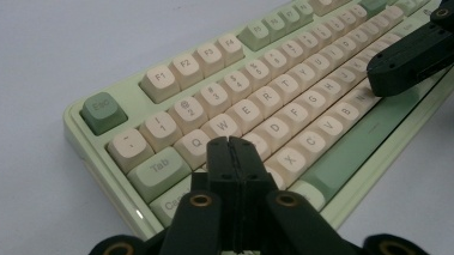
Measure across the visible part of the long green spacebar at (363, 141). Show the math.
Physical size ≈ 1.7 cm
Opposite edges: (351, 129), (373, 151)
Apparent size = sqrt((373 - 351)^2 + (151 - 129)^2) = 31 px
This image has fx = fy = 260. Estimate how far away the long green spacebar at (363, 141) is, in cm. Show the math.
Depth = focal length * physical size / apparent size = 260 * 1.7 / 31 = 14.3 cm
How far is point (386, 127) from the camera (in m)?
0.158
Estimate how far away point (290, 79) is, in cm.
17.0
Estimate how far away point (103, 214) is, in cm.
14.2
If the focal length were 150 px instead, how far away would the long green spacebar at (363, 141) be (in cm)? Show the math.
Depth = focal length * physical size / apparent size = 150 * 1.7 / 31 = 8.2 cm
